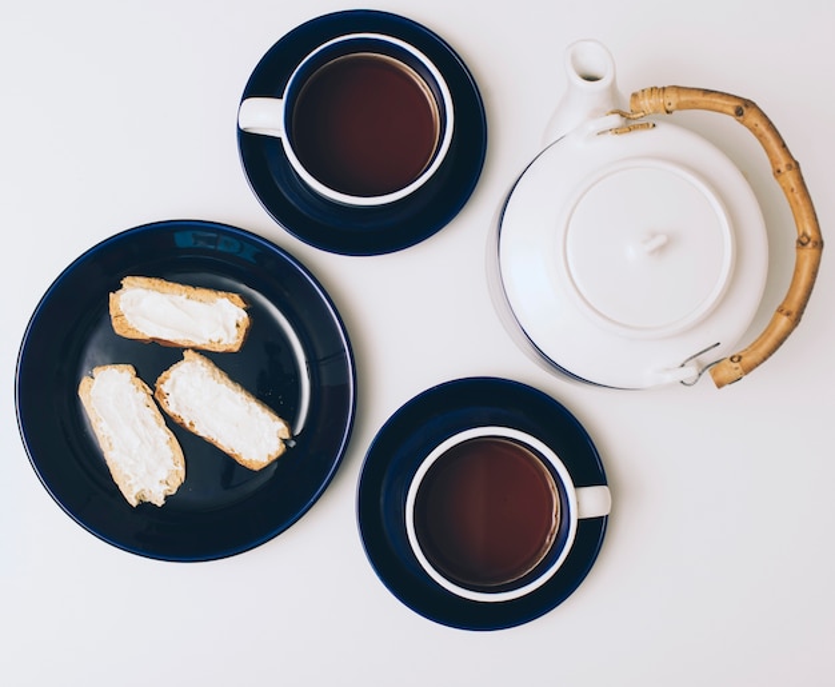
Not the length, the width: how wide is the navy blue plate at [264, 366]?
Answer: about 8 inches
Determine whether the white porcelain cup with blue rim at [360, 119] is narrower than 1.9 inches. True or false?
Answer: false
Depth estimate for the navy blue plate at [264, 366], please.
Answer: about 29 inches
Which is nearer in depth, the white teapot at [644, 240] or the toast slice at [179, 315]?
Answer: the white teapot
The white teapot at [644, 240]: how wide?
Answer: about 8 inches
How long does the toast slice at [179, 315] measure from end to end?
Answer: about 3 inches
